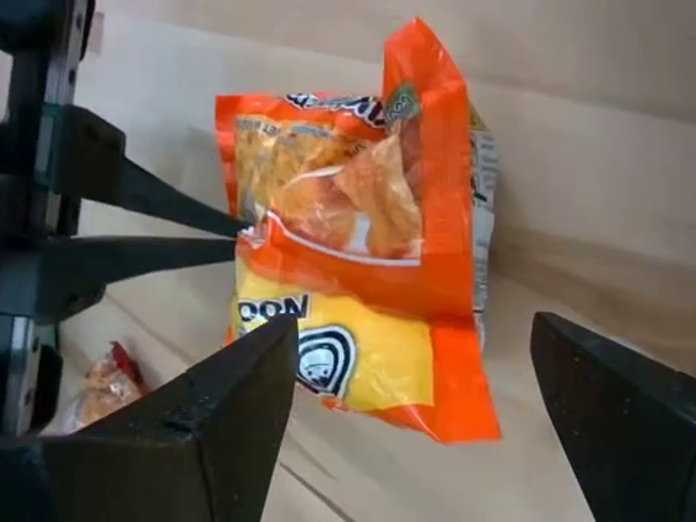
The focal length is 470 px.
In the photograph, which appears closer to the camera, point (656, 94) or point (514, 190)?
point (656, 94)

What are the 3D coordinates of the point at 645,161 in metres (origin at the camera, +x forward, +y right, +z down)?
(0.116, 0.077, -0.026)

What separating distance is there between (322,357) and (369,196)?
0.045 meters

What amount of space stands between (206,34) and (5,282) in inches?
5.45

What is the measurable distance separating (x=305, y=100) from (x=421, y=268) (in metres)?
0.073

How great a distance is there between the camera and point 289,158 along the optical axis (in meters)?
0.150

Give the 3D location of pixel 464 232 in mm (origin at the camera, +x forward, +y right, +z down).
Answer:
(107, 27, -7)

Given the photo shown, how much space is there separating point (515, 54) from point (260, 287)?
0.103 metres

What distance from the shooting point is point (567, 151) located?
5.03 inches

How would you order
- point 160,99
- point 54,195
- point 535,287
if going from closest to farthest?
1. point 535,287
2. point 54,195
3. point 160,99

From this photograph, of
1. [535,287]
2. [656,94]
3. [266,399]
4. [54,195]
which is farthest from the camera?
[54,195]

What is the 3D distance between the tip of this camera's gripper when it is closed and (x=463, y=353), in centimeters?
1.5

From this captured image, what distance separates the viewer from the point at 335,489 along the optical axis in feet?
0.646

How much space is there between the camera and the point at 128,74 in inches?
10.77

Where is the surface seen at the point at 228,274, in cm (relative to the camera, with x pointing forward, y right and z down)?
(23.0, -5.7, 0.7)

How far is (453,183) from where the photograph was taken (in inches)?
4.22

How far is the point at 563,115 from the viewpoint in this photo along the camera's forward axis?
0.419ft

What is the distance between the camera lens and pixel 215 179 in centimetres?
23.0

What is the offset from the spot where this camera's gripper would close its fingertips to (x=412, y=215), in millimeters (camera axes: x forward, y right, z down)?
(5, -3, -29)

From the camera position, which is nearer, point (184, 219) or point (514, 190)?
point (514, 190)

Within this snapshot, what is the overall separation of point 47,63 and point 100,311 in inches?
7.73

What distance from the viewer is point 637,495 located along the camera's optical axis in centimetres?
6.8

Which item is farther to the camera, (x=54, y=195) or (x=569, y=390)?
(x=54, y=195)

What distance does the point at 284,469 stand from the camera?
0.712 feet

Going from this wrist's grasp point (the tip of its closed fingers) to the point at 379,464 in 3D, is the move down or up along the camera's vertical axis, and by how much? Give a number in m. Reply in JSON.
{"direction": "down", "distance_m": 0.060}

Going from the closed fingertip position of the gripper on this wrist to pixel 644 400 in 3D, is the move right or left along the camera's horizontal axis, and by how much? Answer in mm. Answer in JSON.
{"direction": "right", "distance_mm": 25}

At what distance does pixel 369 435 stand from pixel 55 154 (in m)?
0.146
